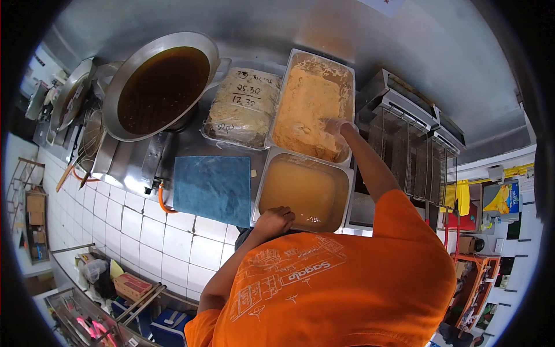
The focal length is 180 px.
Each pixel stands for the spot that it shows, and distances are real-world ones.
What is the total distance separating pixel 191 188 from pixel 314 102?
689 mm

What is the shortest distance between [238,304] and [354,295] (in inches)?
7.65

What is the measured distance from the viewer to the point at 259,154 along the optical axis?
2.519ft

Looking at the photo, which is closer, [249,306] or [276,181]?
[249,306]

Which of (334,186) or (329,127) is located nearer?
(329,127)

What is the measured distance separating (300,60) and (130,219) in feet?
6.75

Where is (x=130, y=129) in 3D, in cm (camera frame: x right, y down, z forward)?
(-54.8, -17.8, 47.5)

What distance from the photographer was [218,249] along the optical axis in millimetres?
1454

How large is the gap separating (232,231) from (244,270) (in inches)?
48.38

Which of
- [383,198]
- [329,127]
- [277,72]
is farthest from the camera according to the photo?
[277,72]

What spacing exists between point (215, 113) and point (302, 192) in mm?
475

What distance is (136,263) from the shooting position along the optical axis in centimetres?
128.6

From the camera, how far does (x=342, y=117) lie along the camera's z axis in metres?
0.76

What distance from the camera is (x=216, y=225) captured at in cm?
148.4

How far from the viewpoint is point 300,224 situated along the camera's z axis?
0.70 meters

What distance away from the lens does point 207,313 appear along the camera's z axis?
295mm

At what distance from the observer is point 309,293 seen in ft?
0.71

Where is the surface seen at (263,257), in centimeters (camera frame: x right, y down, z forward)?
(-3.4, 19.5, 40.3)

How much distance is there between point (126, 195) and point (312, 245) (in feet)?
6.46

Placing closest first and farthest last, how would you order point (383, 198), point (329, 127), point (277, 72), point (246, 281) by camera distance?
point (246, 281) < point (383, 198) < point (329, 127) < point (277, 72)

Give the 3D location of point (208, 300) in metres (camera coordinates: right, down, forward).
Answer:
(-0.175, 0.315, 0.346)

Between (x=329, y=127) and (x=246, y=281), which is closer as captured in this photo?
(x=246, y=281)

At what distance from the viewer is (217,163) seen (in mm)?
715
